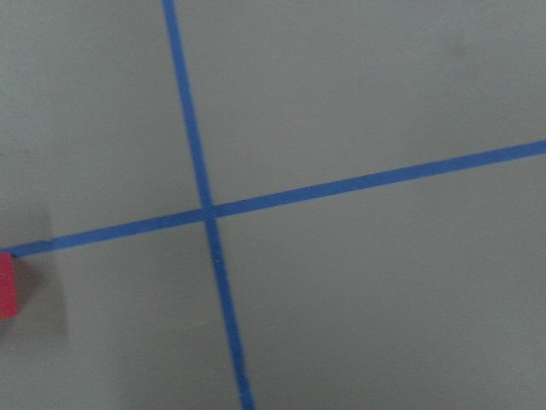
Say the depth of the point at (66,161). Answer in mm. 328 millimetres
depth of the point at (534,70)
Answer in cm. 30.6 centimetres
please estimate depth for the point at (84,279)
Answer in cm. 31.6 centimetres
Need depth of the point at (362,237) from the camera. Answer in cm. 30.2 centimetres
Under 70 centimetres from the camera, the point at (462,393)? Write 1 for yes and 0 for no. 1
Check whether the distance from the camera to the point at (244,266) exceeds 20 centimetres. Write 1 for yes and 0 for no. 1
